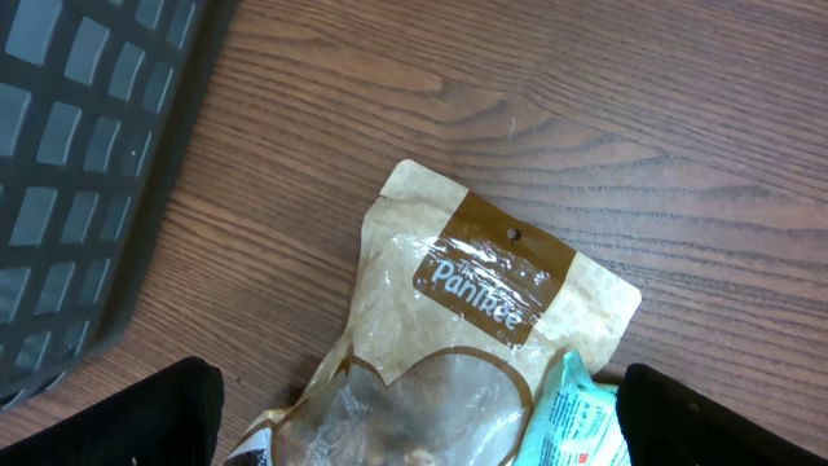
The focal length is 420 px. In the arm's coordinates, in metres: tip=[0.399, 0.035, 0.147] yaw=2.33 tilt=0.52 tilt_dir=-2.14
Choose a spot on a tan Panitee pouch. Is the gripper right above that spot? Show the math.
Tan Panitee pouch: at (481, 298)
Going straight down, the gripper lands at: (445, 308)
Offset right in the image: about 0.018 m
Offset up in the image: about 0.006 m
Image right, in the arm's axes = (cos(yaw), sin(yaw)) = (cos(2.33), sin(2.33)) = (-0.688, 0.725)
Image up, in the arm's axes = (-sin(yaw), cos(yaw)) = (-0.725, -0.688)
Move = offset right * image right + offset up * image up = 0.018 * (-0.688, 0.725) + 0.006 * (-0.725, -0.688) = (-0.017, 0.009) m
New position = tip + move = (0.399, 0.035) + (-0.017, 0.009) = (0.382, 0.044) m
Distance to move = sqrt((-0.017)^2 + 0.009^2) = 0.019 m
Lined up (within 0.02 m)? 0.019 < 0.02, so yes
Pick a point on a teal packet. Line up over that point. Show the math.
Teal packet: at (573, 435)
Going straight down, the gripper lands at: (445, 308)
Offset right in the image: about 0.064 m
Offset up in the image: about -0.059 m
Image right, in the arm's axes = (cos(yaw), sin(yaw)) = (cos(2.33), sin(2.33)) = (-0.688, 0.725)
Image up, in the arm's axes = (-sin(yaw), cos(yaw)) = (-0.725, -0.688)
Move = offset right * image right + offset up * image up = 0.064 * (-0.688, 0.725) + (-0.059) * (-0.725, -0.688) = (-0.001, 0.087) m
New position = tip + move = (0.399, 0.035) + (-0.001, 0.087) = (0.398, 0.122) m
Distance to move = sqrt((-0.001)^2 + 0.087^2) = 0.087 m
Lined up already (within 0.02 m)? 0.087 >= 0.02, so no
